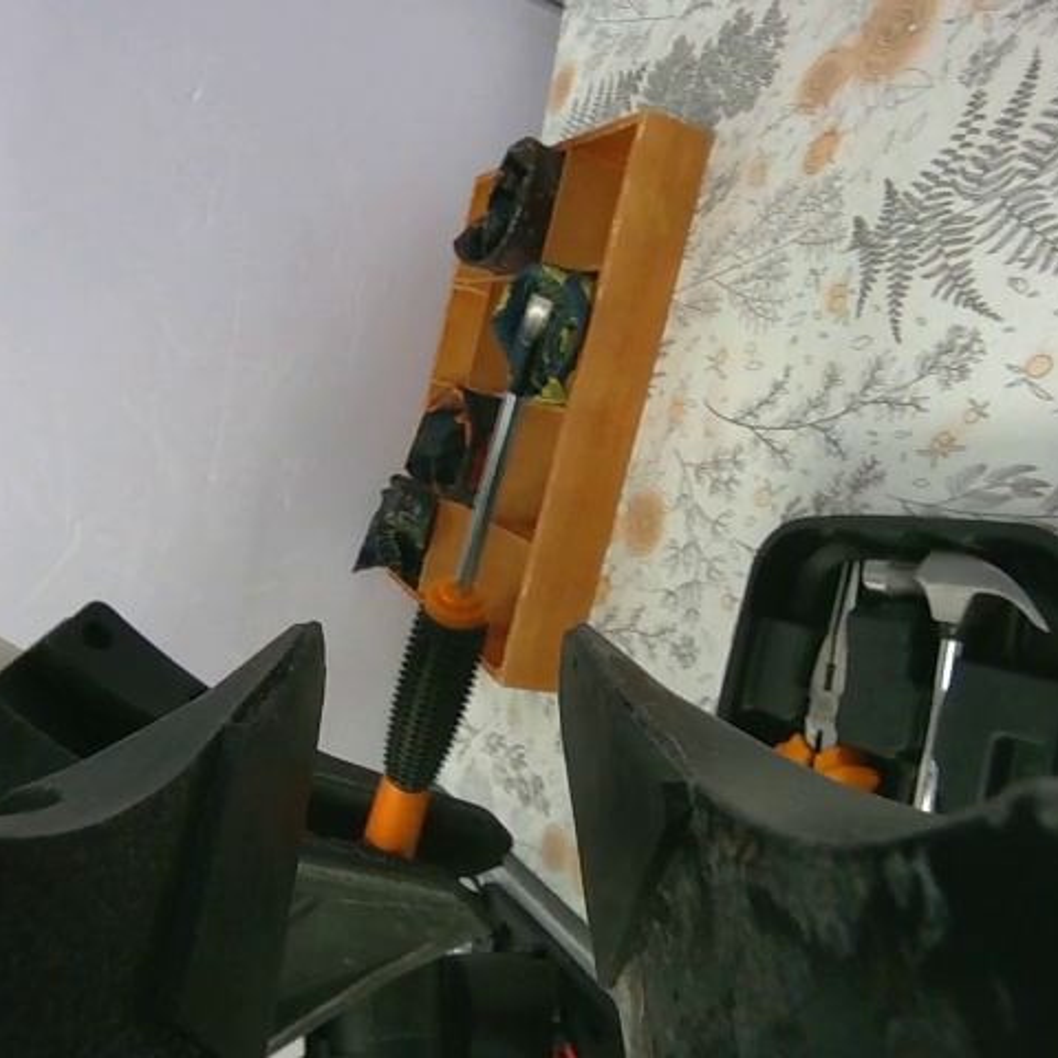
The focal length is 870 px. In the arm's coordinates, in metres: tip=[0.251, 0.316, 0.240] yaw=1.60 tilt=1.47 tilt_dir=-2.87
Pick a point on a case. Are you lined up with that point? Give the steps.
Case: at (1041, 704)
Going straight down, the gripper lands: right of the image
Error right in the image ≈ -0.031 m
Error up in the image ≈ 0.016 m
Image right, in the arm's axes = (cos(yaw), sin(yaw)) = (cos(1.60), sin(1.60)) = (-0.029, 1.000)
Image up, in the arm's axes = (-sin(yaw), cos(yaw)) = (-1.000, -0.029)
Move = error right × image right + error up × image up = -0.031 × (-0.029, 1.000) + 0.016 × (-1.000, -0.029) = (-0.015, -0.031) m
Target = tip + move = (0.251, 0.316) + (-0.015, -0.031) = (0.236, 0.285) m
Distance to move = √((-0.015)² + (-0.031)²) = 0.034 m
Lined up (within 0.02 m)? 0.034 ≥ 0.02, so no
